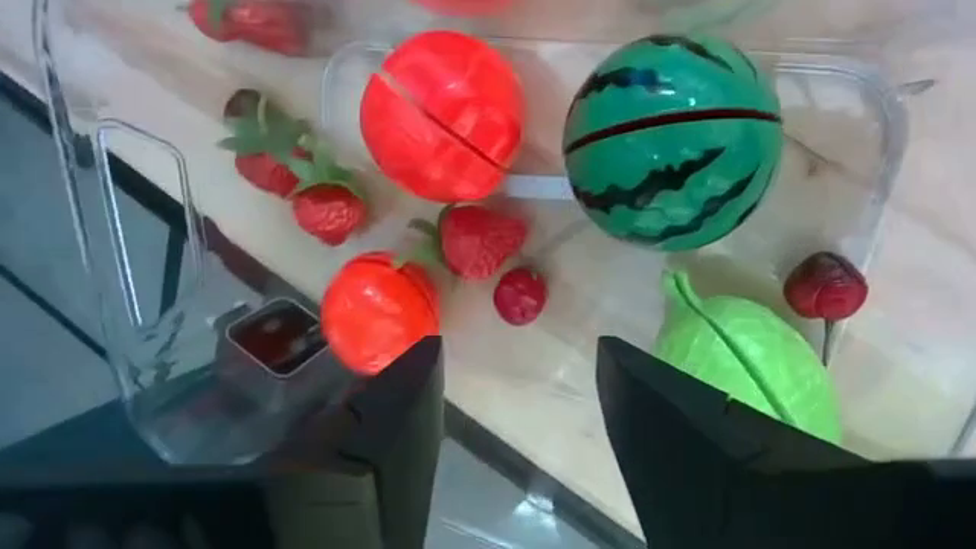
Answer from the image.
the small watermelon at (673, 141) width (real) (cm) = 6
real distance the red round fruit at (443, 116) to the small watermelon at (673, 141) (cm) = 7
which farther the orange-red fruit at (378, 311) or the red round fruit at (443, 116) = orange-red fruit
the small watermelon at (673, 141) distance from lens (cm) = 12
